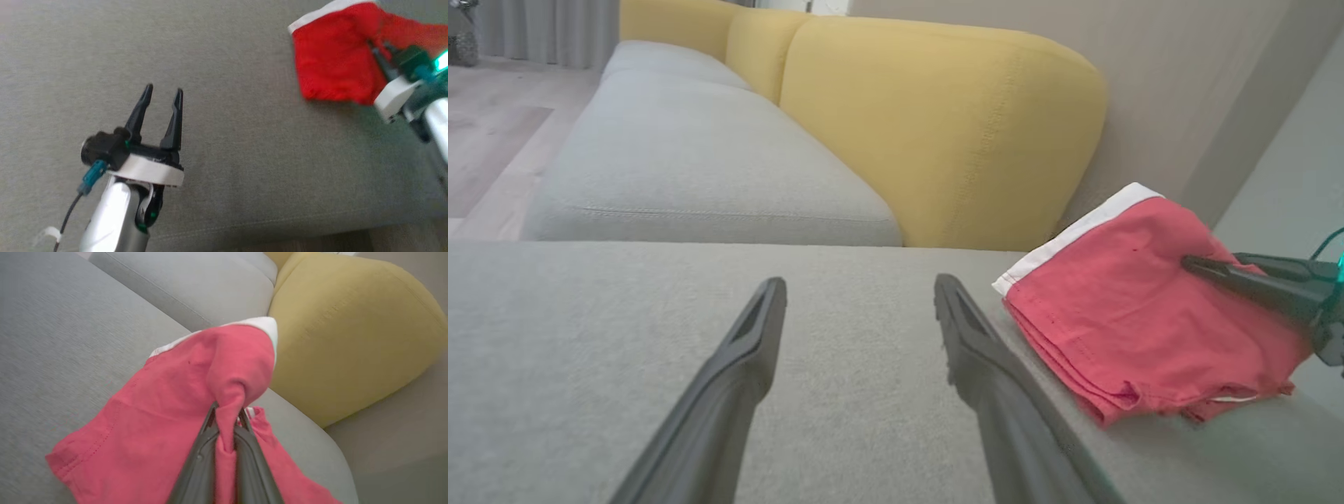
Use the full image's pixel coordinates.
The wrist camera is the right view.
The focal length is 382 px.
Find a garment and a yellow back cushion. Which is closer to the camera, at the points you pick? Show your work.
Garment: pixel (1123, 309), depth ≈ 28.5 cm
Yellow back cushion: pixel (943, 120), depth ≈ 66.7 cm
Comparison: 28.5 < 66.7
Answer: garment
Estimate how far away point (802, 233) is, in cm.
58.6
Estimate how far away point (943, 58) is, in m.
0.687
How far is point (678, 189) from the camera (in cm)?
52.7
